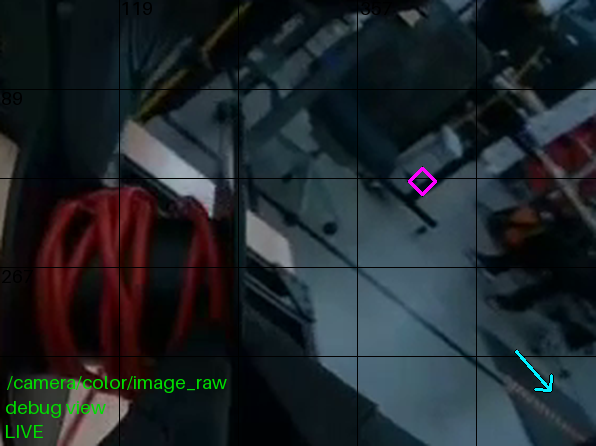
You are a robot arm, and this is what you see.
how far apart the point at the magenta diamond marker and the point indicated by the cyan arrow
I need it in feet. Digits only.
5.0
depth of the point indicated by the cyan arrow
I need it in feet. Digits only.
15.0
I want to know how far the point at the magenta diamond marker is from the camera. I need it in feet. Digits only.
14.5
